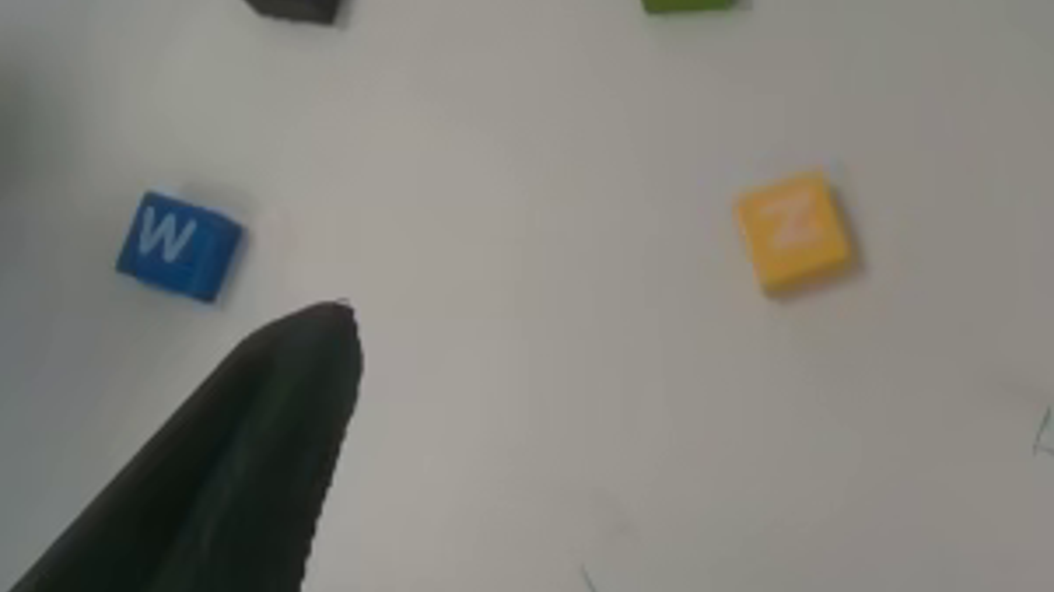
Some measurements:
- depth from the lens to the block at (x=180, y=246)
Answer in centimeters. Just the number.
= 37.3
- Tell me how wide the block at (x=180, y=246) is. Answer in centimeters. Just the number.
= 3.3
